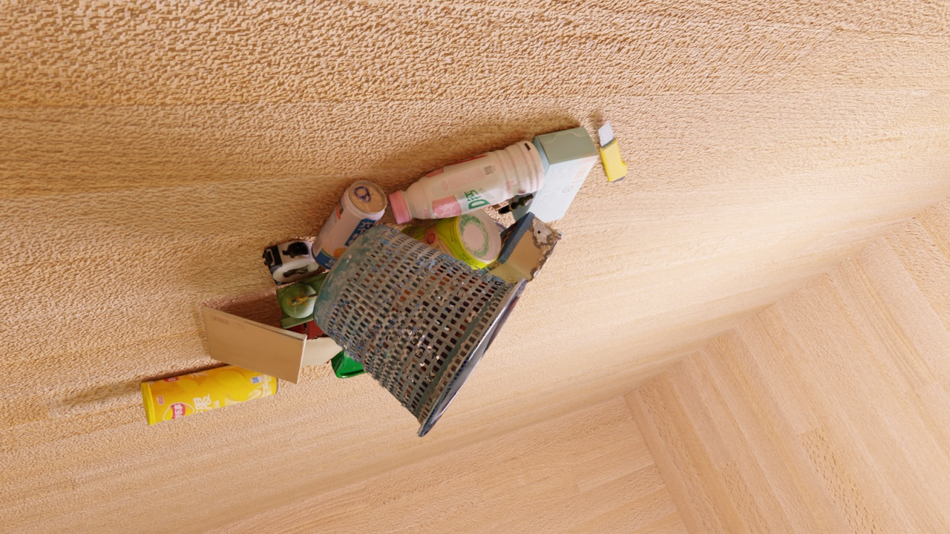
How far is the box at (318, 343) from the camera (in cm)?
109.6
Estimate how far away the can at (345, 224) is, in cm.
86.1
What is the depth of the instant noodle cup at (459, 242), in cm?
93.3
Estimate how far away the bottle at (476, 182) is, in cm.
86.8
